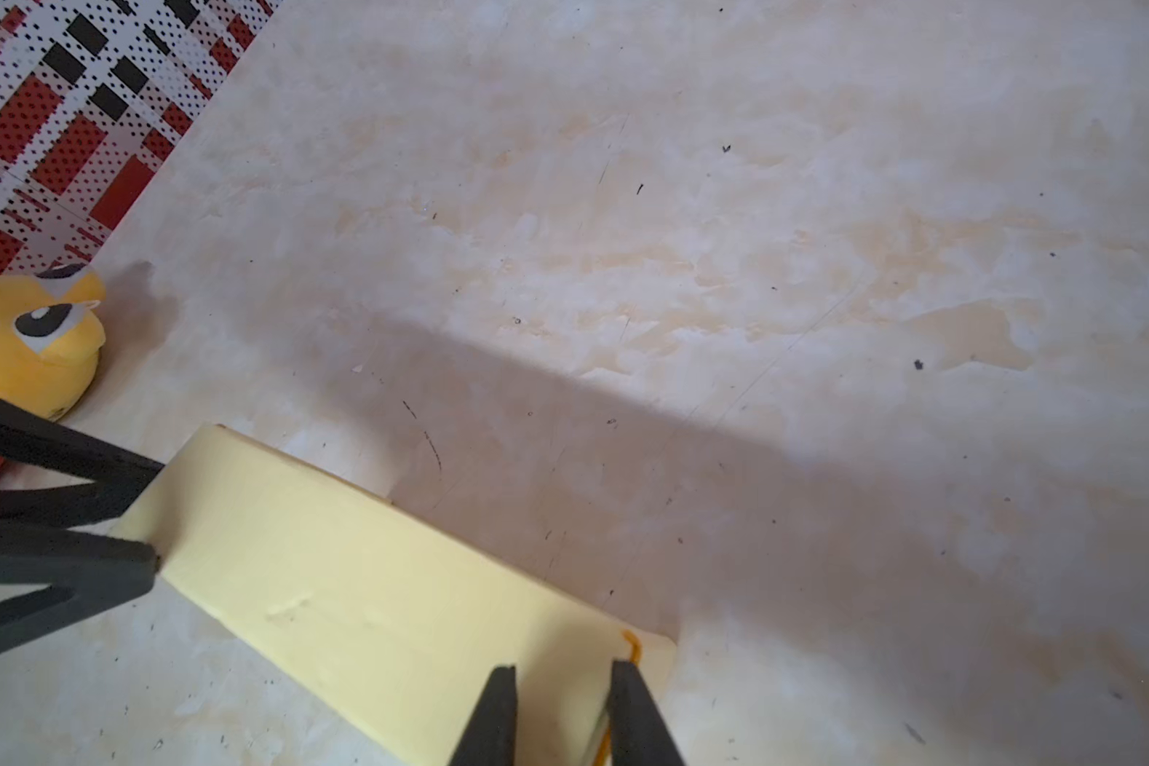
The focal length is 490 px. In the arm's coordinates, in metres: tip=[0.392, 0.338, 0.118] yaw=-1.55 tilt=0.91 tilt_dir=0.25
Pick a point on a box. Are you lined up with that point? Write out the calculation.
Box: pixel (364, 585)
Going straight down, the gripper lands at: (556, 703)
Gap right in the image ≈ -0.050 m
Gap up in the image ≈ 0.022 m
Image right, in the arm's axes = (cos(yaw), sin(yaw)) = (cos(-1.55), sin(-1.55)) = (0.021, -1.000)
Image up, in the arm's axes = (-sin(yaw), cos(yaw)) = (1.000, 0.021)
Move = gap right × image right + gap up × image up = -0.050 × (0.021, -1.000) + 0.022 × (1.000, 0.021) = (0.021, 0.050) m
Target = tip + move = (0.392, 0.338) + (0.021, 0.050) = (0.413, 0.388) m
Length of the move = √(0.021² + 0.050²) = 0.054 m
Lined up (within 0.02 m)? 0.054 ≥ 0.02, so no
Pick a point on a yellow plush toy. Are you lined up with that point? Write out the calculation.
Yellow plush toy: pixel (0, 349)
Going straight down, the gripper lands at: (556, 703)
Gap right in the image ≈ -0.357 m
Gap up in the image ≈ 0.158 m
Image right, in the arm's axes = (cos(yaw), sin(yaw)) = (cos(-1.55), sin(-1.55)) = (0.021, -1.000)
Image up, in the arm's axes = (-sin(yaw), cos(yaw)) = (1.000, 0.021)
Move = gap right × image right + gap up × image up = -0.357 × (0.021, -1.000) + 0.158 × (1.000, 0.021) = (0.151, 0.360) m
Target = tip + move = (0.392, 0.338) + (0.151, 0.360) = (0.543, 0.698) m
Length of the move = √(0.151² + 0.360²) = 0.390 m
Lined up (within 0.02 m)? 0.390 ≥ 0.02, so no
